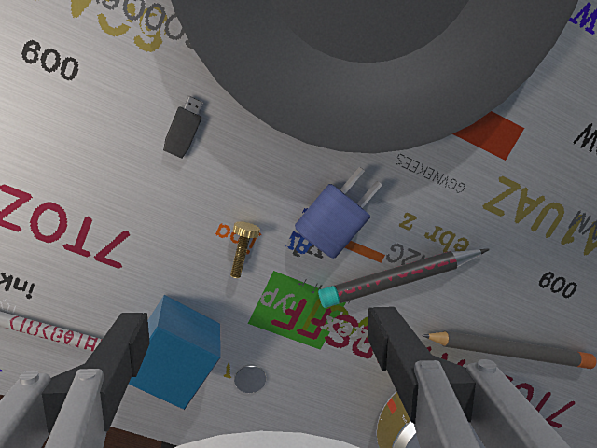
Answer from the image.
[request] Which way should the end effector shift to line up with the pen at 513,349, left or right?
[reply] right
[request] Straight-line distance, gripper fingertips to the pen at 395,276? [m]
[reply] 0.134 meters
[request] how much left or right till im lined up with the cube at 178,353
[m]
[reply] 0.040 meters left
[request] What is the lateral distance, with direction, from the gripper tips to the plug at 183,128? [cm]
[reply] 3.7 centimeters left
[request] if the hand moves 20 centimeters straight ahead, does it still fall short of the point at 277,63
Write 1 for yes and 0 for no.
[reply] 0
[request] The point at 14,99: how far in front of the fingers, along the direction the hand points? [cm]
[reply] 9.6 centimeters
